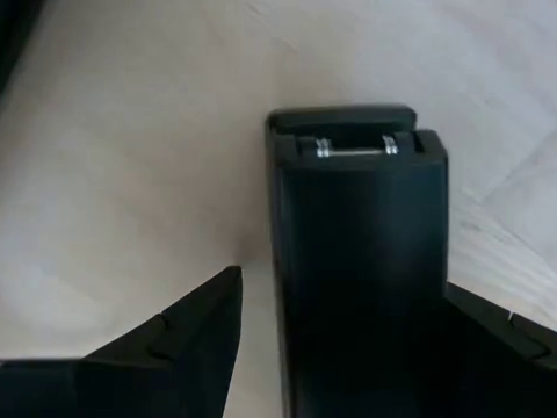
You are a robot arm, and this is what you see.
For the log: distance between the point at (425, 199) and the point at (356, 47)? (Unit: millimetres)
49 mm
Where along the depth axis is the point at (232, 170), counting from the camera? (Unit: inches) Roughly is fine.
4 in
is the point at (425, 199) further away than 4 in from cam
no
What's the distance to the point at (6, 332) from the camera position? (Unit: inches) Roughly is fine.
5 in
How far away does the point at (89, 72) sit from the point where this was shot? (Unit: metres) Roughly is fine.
0.10 m
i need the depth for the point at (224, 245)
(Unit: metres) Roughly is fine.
0.12 m
